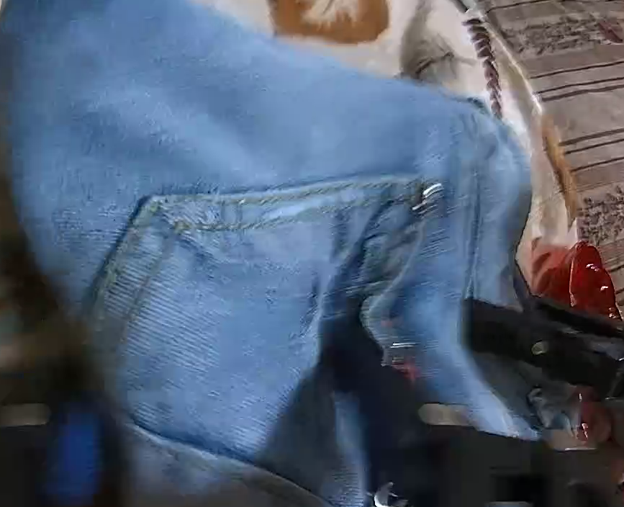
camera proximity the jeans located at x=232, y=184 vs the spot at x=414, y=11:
the jeans located at x=232, y=184
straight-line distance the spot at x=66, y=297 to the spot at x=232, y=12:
18.6 cm
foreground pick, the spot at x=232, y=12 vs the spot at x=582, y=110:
the spot at x=232, y=12
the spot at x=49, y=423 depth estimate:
6.8 cm
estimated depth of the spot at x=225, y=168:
9.4 cm
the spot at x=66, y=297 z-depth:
8.1 cm
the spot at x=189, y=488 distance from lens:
8.3 cm
